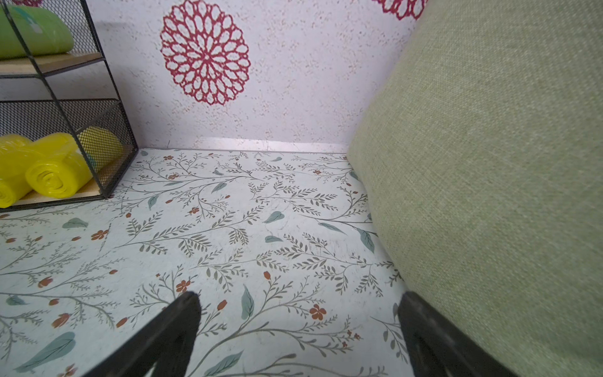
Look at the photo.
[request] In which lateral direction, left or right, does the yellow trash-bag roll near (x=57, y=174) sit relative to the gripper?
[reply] Left
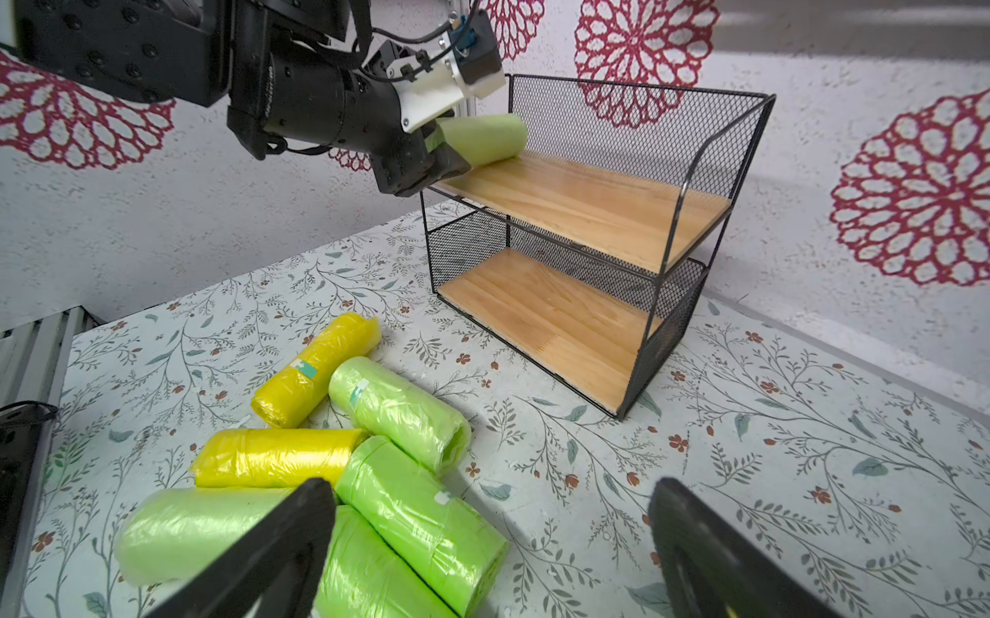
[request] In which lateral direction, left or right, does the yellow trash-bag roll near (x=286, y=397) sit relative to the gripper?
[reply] Left
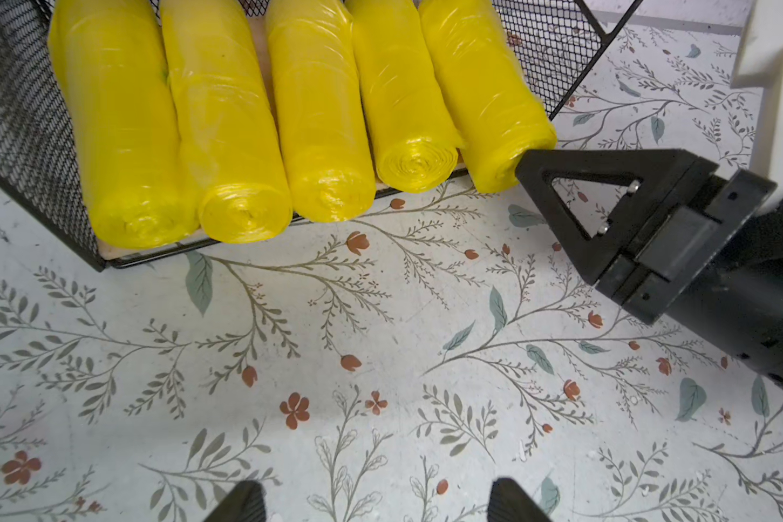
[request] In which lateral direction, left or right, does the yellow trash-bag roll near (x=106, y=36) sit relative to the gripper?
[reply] Left
